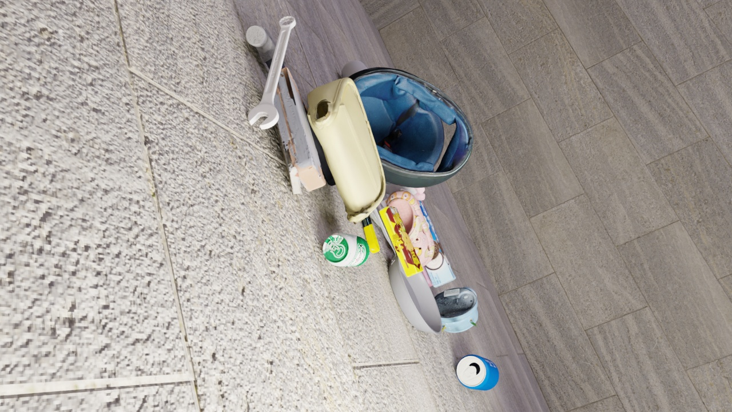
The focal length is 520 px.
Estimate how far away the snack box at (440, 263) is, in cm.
133.5
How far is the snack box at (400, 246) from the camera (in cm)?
109.1
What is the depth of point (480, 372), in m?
1.246
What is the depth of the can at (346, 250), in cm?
85.1
